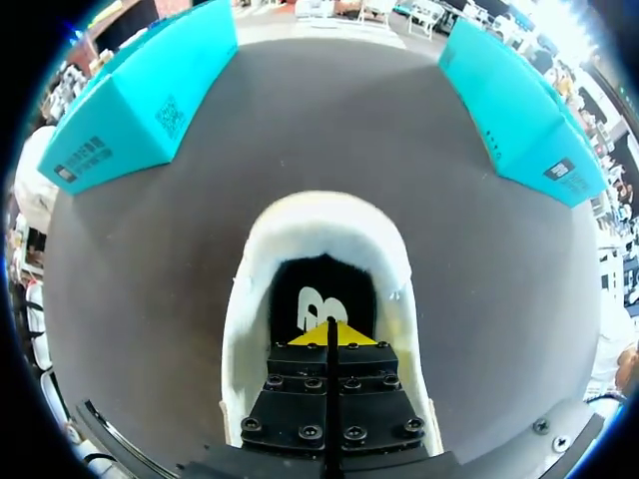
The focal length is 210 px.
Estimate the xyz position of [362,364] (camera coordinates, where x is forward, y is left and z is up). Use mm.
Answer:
(72, -11, -46)

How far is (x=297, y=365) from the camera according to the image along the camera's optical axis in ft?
0.23

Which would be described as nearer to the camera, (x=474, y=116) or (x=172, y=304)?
(x=172, y=304)

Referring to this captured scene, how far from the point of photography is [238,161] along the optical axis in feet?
0.60

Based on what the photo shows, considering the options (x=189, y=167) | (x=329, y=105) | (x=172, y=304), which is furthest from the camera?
(x=329, y=105)

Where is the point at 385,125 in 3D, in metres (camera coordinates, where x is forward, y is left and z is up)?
(0.207, -0.060, 0.137)

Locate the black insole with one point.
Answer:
[321,289]

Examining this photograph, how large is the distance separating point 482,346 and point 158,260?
13.32 inches

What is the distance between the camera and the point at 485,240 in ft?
0.61

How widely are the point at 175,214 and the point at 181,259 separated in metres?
0.05

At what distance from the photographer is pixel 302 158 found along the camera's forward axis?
7.37 inches

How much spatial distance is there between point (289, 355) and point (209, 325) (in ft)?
0.38

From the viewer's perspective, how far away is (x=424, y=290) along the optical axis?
6.61 inches

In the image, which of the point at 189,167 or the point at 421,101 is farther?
the point at 421,101

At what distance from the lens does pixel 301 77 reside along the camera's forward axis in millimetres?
220

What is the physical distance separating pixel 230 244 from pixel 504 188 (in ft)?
1.09

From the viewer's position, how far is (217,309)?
15.0cm

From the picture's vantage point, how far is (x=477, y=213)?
7.56 inches
